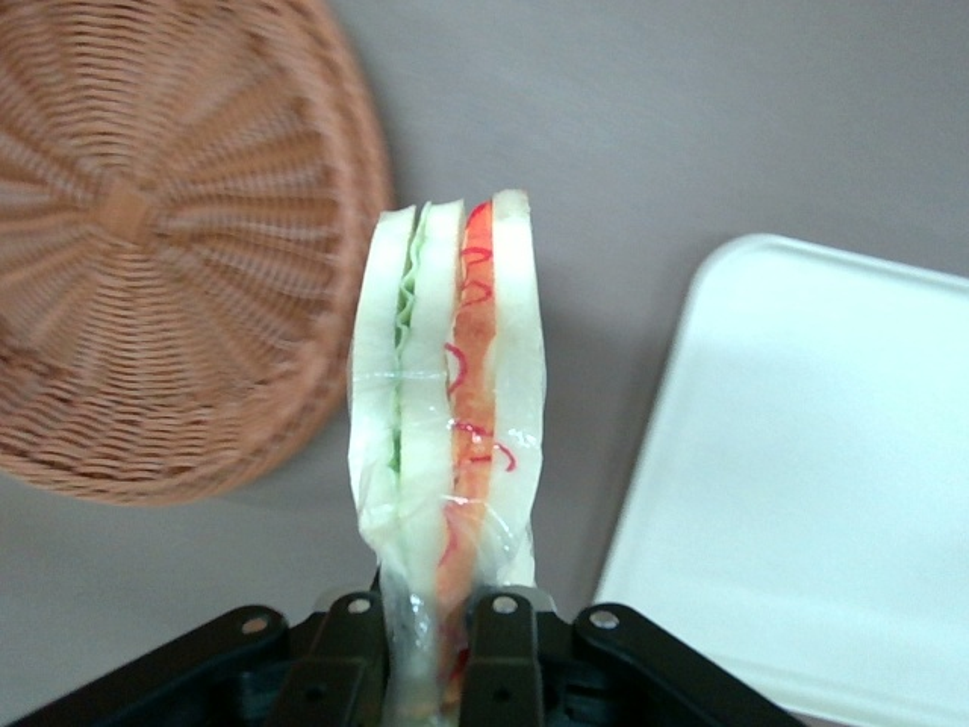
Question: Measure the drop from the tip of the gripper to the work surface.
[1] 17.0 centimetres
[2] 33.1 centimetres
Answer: 1

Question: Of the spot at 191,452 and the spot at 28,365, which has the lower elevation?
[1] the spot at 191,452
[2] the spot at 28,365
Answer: 2

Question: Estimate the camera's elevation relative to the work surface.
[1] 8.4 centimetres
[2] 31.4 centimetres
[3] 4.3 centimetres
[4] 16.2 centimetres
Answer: 2

